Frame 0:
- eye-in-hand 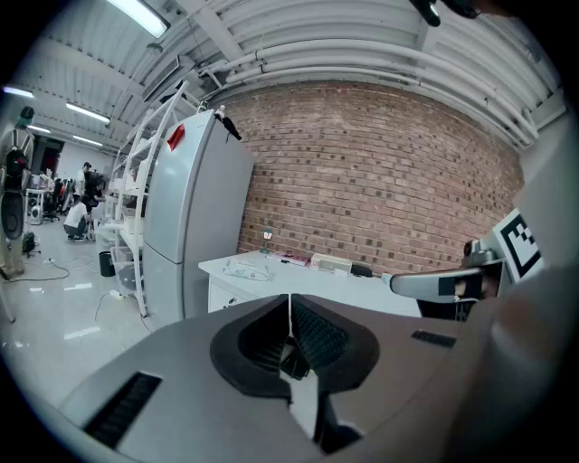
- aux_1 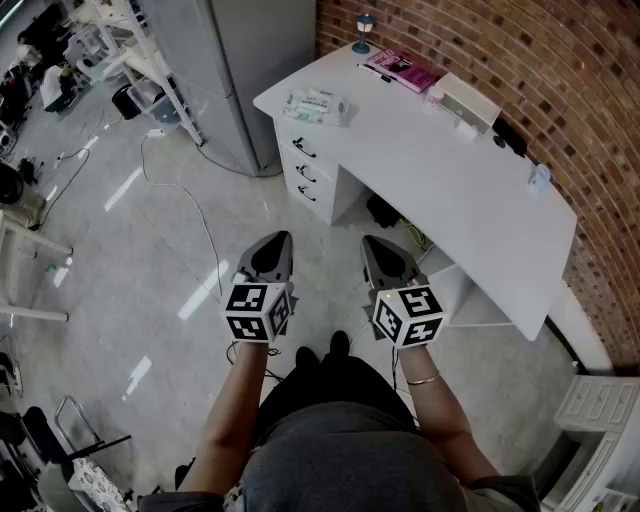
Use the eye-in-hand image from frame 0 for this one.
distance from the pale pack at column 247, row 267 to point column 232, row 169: 67.6 cm
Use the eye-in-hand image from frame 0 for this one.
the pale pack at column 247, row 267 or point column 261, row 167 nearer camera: the pale pack at column 247, row 267
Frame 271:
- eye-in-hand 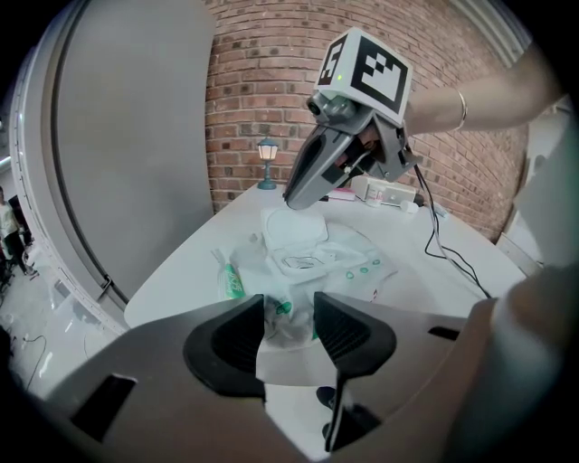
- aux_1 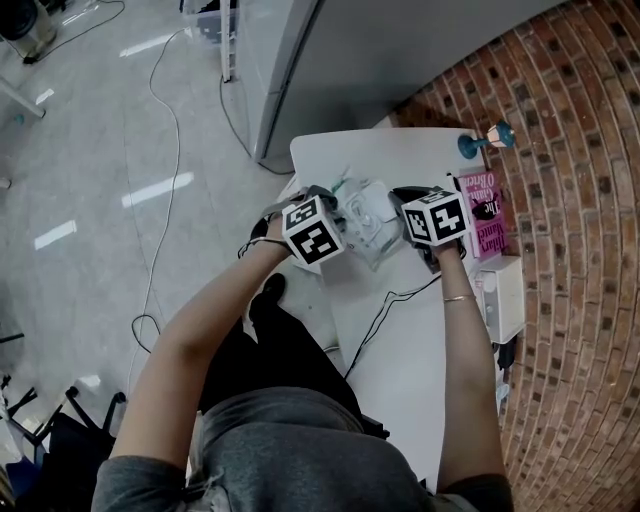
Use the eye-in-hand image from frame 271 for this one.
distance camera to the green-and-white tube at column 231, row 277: 11.0 cm
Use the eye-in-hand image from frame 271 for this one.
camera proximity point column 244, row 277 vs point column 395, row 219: point column 244, row 277
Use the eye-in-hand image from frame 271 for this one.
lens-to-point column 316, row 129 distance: 15.7 cm
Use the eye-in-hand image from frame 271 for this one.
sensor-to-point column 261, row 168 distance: 55.8 cm
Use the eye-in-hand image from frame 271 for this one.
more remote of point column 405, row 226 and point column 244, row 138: point column 244, row 138
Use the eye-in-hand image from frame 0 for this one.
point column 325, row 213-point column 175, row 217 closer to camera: point column 175, row 217
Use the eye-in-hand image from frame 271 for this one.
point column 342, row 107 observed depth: 9.8 cm
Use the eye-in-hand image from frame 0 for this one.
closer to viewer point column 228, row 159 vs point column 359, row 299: point column 359, row 299
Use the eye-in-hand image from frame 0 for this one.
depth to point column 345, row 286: 61.1 cm
